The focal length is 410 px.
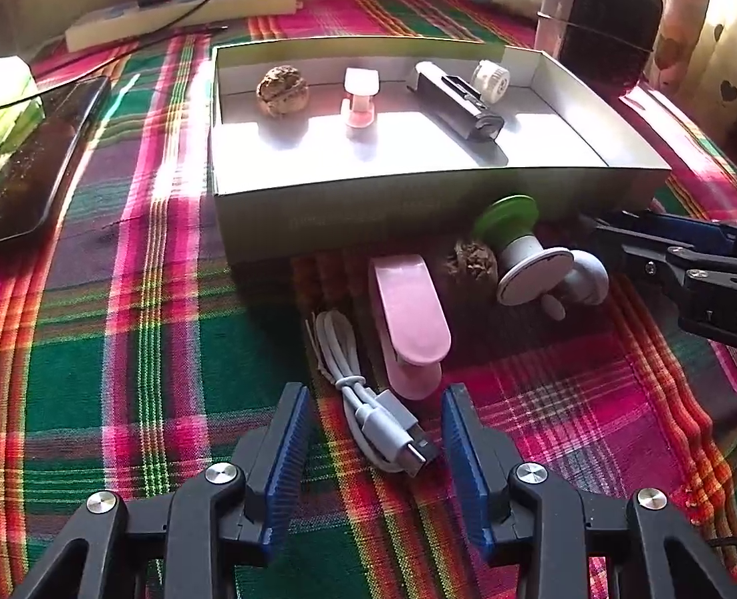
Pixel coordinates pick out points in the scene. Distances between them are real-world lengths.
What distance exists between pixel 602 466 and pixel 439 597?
0.07 meters

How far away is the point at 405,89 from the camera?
0.25 metres

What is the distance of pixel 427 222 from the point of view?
0.16 m

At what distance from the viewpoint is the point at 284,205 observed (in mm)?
136

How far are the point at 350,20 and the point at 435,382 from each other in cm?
37.7

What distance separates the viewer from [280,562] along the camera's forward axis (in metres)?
0.10

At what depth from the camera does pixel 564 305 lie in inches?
6.44

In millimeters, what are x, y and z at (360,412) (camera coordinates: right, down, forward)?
(-2, 33, 117)

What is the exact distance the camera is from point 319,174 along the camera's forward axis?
0.620 ft

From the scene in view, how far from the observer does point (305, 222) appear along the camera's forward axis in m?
0.14

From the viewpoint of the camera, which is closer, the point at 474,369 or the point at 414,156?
the point at 474,369

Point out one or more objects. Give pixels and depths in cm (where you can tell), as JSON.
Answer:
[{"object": "coiled white USB cable", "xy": [367, 404]}, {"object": "green-and-white spool", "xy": [516, 243], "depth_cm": 14.8}, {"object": "pink clip", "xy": [409, 323], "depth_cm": 12.2}, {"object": "shallow cardboard box", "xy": [375, 216], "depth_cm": 15.3}, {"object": "brown walnut", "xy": [472, 260], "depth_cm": 14.0}, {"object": "table", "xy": [40, 370], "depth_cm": 12.0}]

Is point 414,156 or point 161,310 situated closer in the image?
point 161,310

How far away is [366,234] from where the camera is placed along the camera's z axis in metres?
0.16

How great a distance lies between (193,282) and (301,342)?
0.05m

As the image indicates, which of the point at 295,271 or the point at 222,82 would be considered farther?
the point at 222,82

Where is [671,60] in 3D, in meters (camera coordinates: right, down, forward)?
(0.407, -0.318, 0.370)
